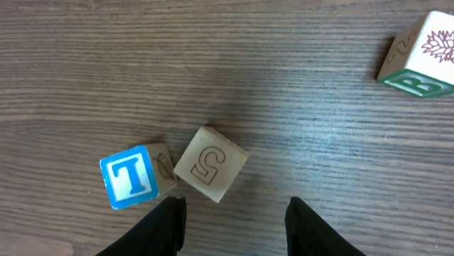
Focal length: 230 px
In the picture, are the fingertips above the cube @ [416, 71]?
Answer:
No.
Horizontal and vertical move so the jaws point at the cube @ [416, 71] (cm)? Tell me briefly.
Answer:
9.2 cm right and 4.9 cm up, then it's aligned.
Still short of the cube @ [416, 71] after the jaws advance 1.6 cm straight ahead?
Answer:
yes
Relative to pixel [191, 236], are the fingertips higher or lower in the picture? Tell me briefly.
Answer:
The fingertips are higher in the picture.
